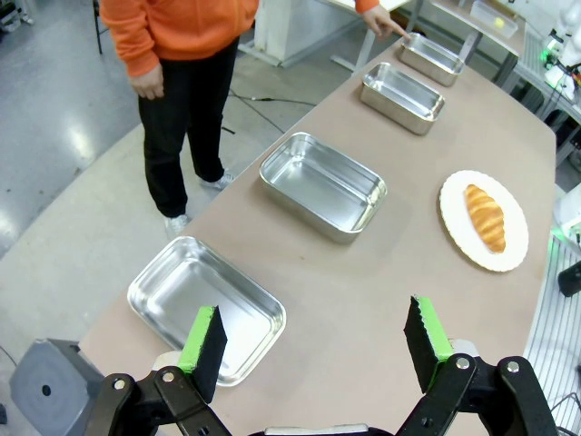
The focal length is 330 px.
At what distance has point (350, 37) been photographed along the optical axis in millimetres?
2442

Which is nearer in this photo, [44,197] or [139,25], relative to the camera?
[139,25]

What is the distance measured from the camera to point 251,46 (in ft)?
7.081

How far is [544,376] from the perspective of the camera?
1.866ft

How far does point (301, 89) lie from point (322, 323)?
1860 millimetres

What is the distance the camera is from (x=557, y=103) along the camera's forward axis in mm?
1118

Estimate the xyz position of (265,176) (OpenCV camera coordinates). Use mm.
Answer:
(-39, -73, 514)

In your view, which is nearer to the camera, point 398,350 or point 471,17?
point 398,350

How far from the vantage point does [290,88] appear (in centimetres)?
200.6

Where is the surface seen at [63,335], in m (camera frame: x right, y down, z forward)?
(-1.020, 0.506, 1.169)

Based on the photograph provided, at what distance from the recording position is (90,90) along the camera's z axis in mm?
1847

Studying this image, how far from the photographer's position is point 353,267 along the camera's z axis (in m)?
0.493

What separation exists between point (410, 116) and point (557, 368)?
0.738 m

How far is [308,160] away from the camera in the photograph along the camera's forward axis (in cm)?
56.7

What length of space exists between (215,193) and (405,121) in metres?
1.109

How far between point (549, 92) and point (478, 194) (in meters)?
1.126

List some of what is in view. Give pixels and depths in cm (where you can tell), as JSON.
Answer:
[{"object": "container", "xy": [433, 59]}, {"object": "bread", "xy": [486, 217], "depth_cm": 54.4}]
